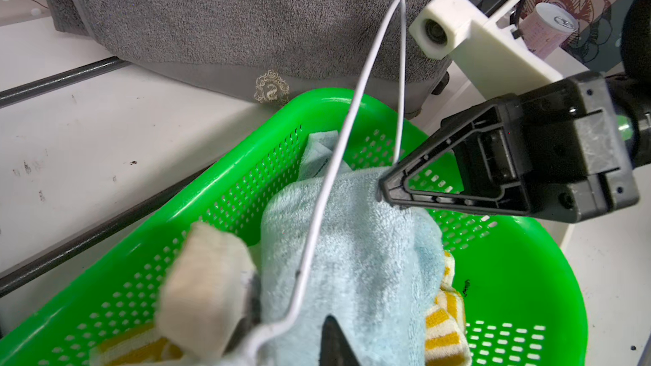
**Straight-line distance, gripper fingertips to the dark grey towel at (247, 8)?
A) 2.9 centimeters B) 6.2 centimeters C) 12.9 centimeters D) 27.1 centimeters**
D) 27.1 centimeters

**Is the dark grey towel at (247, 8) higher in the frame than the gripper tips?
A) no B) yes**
B) yes

